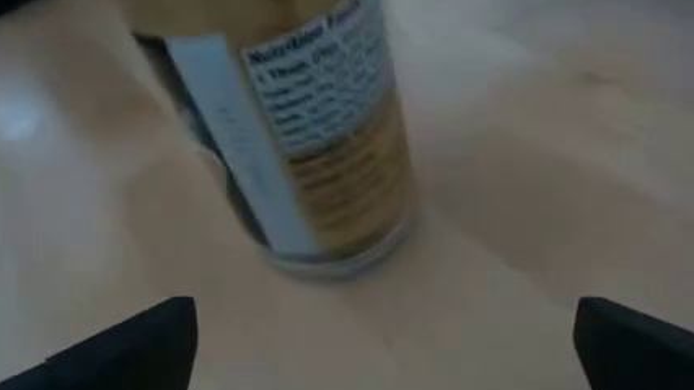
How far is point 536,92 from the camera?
8.11 inches

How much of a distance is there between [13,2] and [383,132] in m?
0.41

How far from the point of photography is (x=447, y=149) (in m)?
0.20

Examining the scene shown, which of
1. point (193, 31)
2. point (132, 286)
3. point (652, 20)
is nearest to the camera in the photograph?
point (193, 31)

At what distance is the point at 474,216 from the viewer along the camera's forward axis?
0.17 m

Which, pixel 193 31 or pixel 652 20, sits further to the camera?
pixel 652 20

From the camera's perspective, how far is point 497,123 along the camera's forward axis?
0.651 ft

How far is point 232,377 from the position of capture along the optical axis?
0.487ft

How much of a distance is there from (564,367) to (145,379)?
0.327 ft

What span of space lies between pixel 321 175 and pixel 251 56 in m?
0.04

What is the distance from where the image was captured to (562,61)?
215 millimetres

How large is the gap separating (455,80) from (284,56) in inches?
5.09

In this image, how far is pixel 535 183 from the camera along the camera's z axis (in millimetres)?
174

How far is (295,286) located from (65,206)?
0.398 feet

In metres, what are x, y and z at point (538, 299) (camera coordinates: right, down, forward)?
(0.052, 0.029, 0.145)

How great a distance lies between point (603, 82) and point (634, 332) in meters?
0.14

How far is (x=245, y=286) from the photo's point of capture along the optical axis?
0.562ft

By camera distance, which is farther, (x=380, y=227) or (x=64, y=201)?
(x=64, y=201)

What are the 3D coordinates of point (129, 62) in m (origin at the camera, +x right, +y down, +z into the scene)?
(-0.125, -0.075, 0.303)

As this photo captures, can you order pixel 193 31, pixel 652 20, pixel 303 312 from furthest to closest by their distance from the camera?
pixel 652 20 → pixel 303 312 → pixel 193 31

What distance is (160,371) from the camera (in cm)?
8.7

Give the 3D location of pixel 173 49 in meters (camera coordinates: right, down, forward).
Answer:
(-0.035, -0.029, 0.108)

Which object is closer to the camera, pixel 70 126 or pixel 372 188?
pixel 372 188
